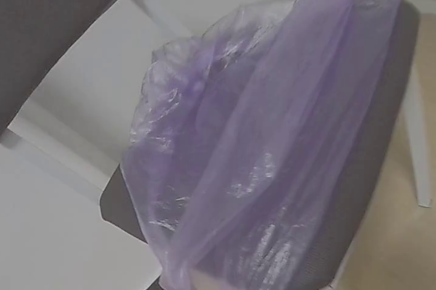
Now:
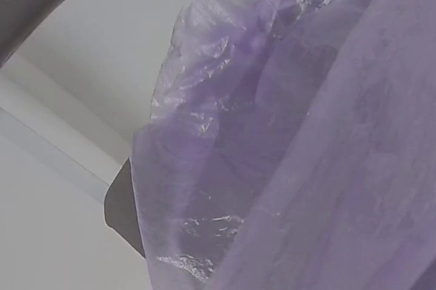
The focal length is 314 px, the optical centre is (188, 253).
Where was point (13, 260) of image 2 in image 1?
[22, 259]
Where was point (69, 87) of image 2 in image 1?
[60, 113]
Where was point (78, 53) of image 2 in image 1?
[66, 84]
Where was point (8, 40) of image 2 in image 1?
[27, 89]
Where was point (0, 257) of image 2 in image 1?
[12, 257]
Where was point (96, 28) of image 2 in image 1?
[81, 63]
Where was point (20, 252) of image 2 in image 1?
[28, 252]
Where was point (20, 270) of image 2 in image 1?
[28, 268]
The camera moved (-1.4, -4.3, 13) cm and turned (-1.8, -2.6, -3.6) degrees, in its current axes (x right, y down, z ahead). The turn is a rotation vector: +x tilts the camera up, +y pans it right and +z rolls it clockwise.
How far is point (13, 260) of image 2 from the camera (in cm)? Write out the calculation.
In image 1: (22, 259)
Lens distortion: too large to triangulate
Depth by eye ≈ 54.5 cm
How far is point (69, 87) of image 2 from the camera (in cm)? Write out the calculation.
In image 1: (60, 113)
Lens distortion: too large to triangulate
Depth by eye ≈ 61.8 cm
